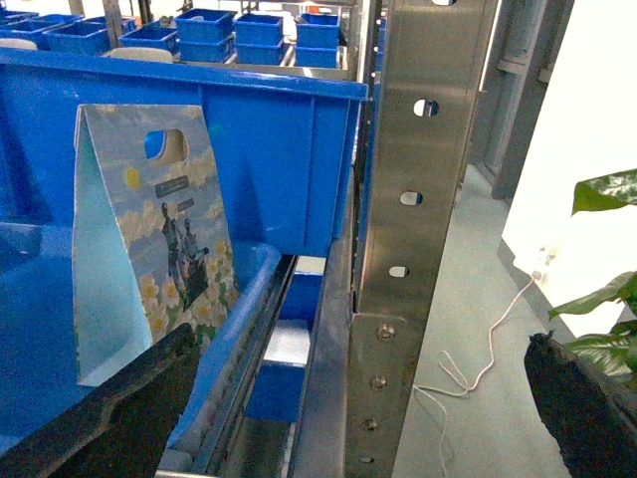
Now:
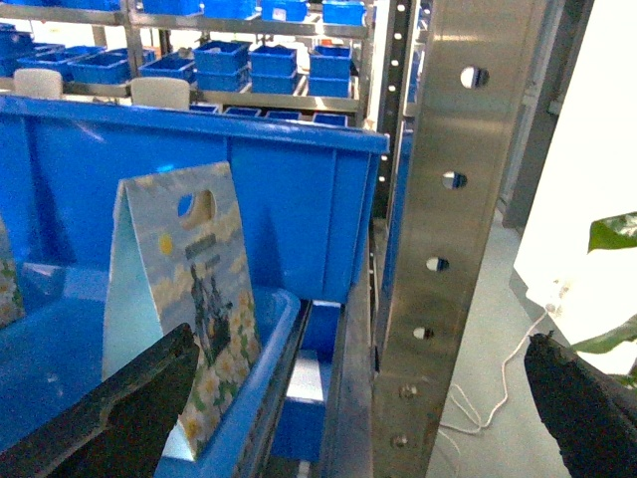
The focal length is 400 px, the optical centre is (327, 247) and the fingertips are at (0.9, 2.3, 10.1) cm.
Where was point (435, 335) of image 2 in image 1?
[411, 274]
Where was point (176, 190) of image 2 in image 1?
[142, 124]
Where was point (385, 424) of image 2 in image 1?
[364, 366]
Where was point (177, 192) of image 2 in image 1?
[144, 127]
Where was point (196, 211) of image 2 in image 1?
[167, 153]
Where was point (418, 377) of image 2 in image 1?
[396, 317]
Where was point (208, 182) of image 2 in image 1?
[178, 122]
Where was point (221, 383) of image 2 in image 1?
[198, 326]
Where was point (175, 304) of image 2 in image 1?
[145, 239]
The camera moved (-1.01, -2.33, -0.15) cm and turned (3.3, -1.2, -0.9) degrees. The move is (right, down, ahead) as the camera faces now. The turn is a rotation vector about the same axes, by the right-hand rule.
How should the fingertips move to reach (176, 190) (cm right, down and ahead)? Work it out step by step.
Same point in image 1: (142, 124)
Lens distortion: small
Without the rotation = (142, 124) rotated by (-3.3, 1.2, 0.9) degrees = (157, 147)
Parallax in y = 147 - 190 = -43 px
Pixels from centre = 147 - 247 = -100 px
Depth = (focal length × move down - pixels from centre × move ahead) / parallax = (400 × (-2.33) - (-100) × (-0.15)) / (-43) = (-932 - 15) / (-43) = -947 / (-43) = 22.0 cm
Right of the camera = (x - centre x) × depth / focal length = (176 - 327) × 22.0 / 400 = -8.3 cm
Down from the camera = (y - centre y) × depth / focal length = (190 - 247) × 22.0 / 400 = -3.1 cm
Offset = (right, down, depth) - fingertips = (-8.3, -3.1, 22.0) - (0.9, 2.3, 10.1) = (-9.2, -5.4, 11.9) cm
Is that point where the fingertips would close? no
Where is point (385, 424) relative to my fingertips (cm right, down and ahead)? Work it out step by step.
Same point in image 1: (364, 366)
Lens distortion: small
Without the rotation = (364, 366) rotated by (-3.3, 1.2, 0.9) degrees = (371, 392)
Parallax in y = 392 - 424 = -32 px
Pixels from centre = 392 - 247 = 145 px
Depth = (focal length × move down - pixels from centre × move ahead) / parallax = (400 × (-2.33) - 145 × (-0.15)) / (-32) = (-932 - (-21.75)) / (-32) = -910.25 / (-32) = 28.4 cm
Right of the camera ≈ 4.2 cm
Down from the camera ≈ 12.7 cm
Offset = (right, down, depth) - fingertips = (4.2, 12.7, 28.4) - (0.9, 2.3, 10.1) = (3.3, 10.4, 18.3) cm
Is that point where the fingertips would close? no
